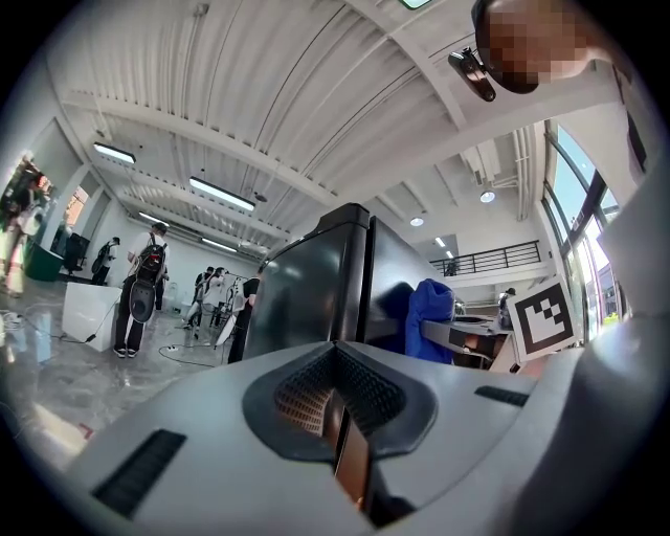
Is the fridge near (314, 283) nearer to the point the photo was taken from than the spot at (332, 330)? No.
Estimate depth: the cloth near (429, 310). Approx. 199 mm.
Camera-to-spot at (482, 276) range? Approx. 3891 mm.
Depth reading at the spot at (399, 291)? Approx. 217 mm.
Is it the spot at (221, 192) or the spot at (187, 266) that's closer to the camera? The spot at (221, 192).
